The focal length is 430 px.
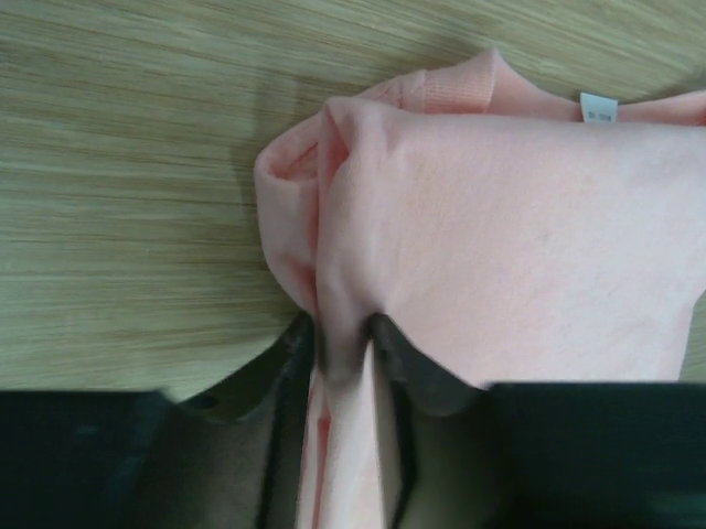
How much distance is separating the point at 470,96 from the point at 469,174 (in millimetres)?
25

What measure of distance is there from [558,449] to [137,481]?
0.103 ft

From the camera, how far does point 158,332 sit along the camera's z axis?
0.130 m

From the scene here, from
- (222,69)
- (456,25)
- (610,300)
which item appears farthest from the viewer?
(610,300)

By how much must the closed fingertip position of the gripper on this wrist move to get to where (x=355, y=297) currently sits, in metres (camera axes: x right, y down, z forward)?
(0.004, -0.009, -0.016)

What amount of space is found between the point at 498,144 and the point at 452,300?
0.057m

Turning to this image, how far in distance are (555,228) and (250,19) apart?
0.417ft

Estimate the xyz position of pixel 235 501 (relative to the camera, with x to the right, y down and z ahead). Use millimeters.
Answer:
(-16, 32, 58)

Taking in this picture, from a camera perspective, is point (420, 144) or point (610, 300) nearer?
point (420, 144)

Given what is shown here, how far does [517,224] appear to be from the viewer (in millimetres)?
156

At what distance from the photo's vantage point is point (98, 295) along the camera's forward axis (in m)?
0.119

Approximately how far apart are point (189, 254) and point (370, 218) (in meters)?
0.053

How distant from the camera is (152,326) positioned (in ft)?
0.423

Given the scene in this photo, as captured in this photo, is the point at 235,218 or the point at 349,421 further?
the point at 349,421

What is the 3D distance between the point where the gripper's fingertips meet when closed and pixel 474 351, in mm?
60

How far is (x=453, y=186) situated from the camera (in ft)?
0.451

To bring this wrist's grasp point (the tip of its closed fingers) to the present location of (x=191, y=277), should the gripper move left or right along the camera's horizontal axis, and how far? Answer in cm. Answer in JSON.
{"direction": "left", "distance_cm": 4.5}

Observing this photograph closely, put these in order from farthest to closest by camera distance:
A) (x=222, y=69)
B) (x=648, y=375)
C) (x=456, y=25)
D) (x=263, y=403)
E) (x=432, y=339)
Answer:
(x=648, y=375) > (x=432, y=339) > (x=456, y=25) > (x=222, y=69) > (x=263, y=403)

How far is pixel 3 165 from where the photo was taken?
0.323 ft

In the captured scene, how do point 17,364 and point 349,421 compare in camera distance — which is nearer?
point 17,364

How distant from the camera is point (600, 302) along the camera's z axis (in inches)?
7.84

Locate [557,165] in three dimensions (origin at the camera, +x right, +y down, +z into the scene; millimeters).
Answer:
(71, -35, 151)

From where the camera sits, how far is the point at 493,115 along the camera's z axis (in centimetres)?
14.3

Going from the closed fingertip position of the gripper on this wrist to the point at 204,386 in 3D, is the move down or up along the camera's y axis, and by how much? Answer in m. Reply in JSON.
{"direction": "down", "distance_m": 0.022}

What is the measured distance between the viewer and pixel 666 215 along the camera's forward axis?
7.66 inches

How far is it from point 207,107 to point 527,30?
111 mm

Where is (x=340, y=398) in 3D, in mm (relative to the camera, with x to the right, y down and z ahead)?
(-5, 45, 148)
